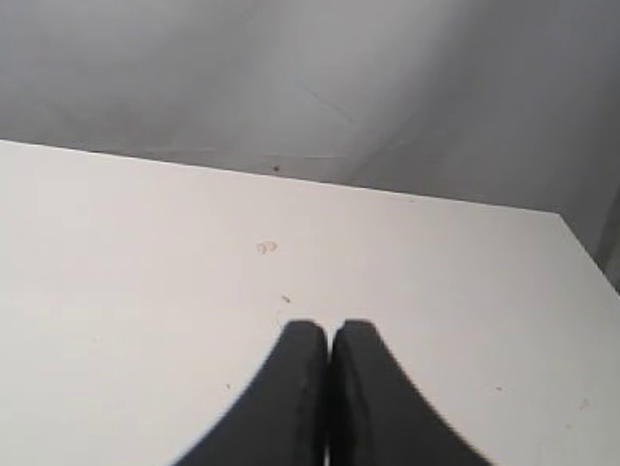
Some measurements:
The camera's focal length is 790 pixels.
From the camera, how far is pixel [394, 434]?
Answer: Approximately 8.3cm
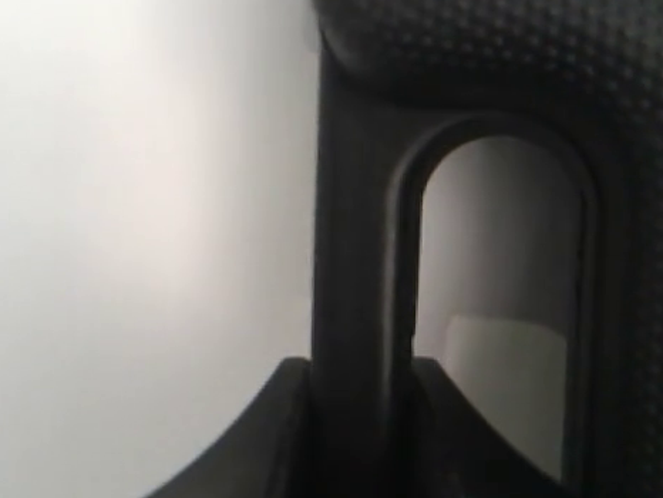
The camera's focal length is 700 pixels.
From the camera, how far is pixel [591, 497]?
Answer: Approximately 8.5cm
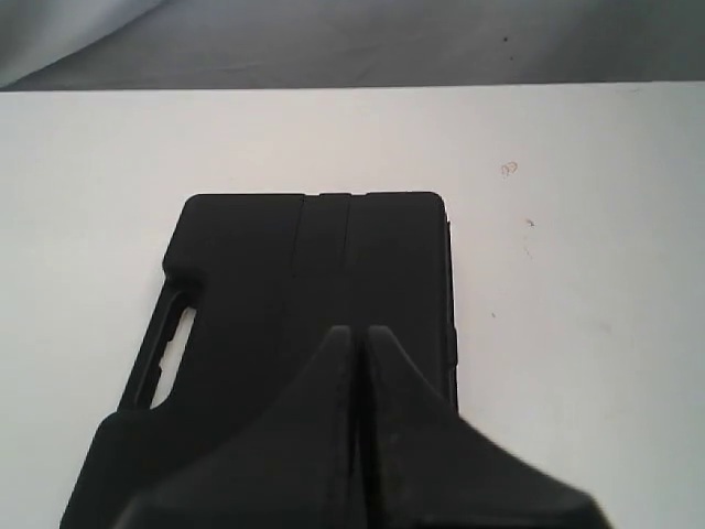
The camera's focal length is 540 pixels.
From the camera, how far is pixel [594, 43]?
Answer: Approximately 84.9cm
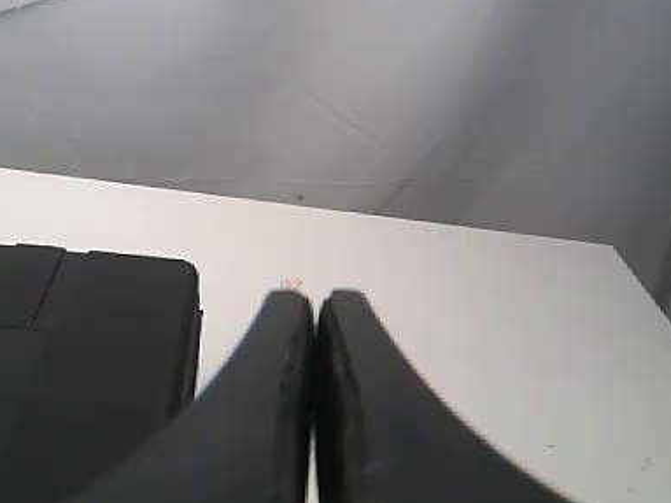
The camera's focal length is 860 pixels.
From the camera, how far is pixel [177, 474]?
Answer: Approximately 7.2cm
